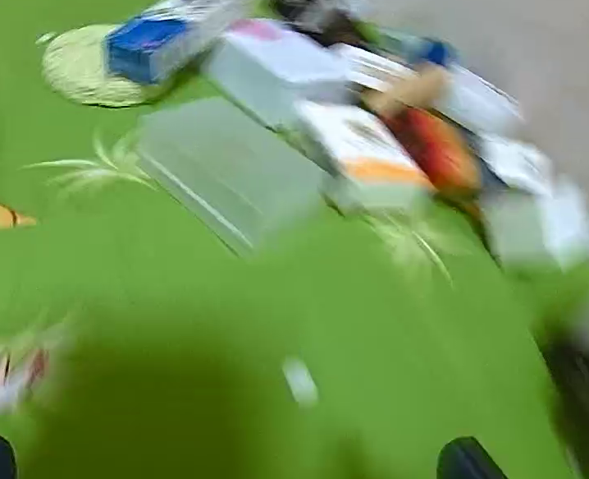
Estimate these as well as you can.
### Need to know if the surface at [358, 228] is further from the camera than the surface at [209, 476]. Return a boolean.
true

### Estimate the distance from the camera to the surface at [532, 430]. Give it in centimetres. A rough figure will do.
20

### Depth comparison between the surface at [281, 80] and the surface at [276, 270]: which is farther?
surface at [281, 80]

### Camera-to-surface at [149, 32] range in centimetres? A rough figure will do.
25

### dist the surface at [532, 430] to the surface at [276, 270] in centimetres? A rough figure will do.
14

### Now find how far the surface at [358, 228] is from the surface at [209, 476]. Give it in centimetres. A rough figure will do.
14

